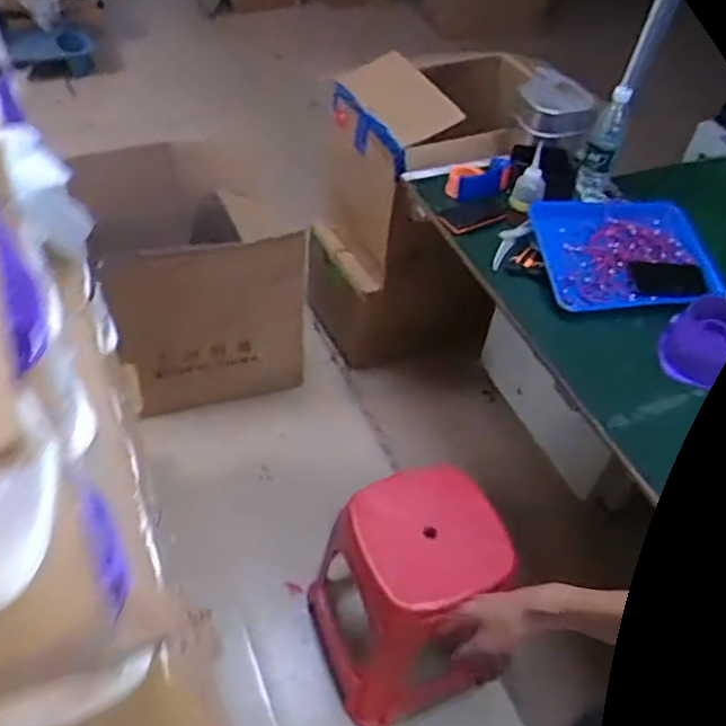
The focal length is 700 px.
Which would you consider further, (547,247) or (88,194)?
(88,194)

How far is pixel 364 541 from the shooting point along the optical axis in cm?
118.0

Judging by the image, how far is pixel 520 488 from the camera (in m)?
1.59

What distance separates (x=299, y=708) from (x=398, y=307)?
39.14 inches

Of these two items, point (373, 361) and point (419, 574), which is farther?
point (373, 361)

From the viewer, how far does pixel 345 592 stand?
1461 millimetres

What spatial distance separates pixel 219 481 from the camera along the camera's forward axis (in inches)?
65.68

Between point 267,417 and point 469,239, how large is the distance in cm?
76.9

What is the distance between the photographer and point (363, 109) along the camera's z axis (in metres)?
1.61

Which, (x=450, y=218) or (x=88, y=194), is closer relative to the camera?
(x=450, y=218)

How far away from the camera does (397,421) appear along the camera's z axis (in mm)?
1825

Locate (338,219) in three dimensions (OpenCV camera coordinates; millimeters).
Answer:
(-63, -371, 1803)

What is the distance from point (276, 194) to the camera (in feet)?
5.84

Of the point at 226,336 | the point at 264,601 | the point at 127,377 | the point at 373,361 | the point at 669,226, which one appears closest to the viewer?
the point at 127,377

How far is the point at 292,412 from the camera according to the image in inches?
71.09

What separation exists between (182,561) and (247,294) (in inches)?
24.50

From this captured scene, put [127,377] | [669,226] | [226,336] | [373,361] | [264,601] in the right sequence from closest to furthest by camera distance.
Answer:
[127,377] → [669,226] → [264,601] → [226,336] → [373,361]

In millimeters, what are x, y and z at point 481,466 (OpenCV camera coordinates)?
(279, 242, 1631)

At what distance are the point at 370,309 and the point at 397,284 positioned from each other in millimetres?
123

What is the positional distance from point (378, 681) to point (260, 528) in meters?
0.47

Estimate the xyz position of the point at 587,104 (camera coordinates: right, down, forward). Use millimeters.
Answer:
(442, -508, 1368)

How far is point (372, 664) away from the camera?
1.28 meters

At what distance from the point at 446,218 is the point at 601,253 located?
0.29m
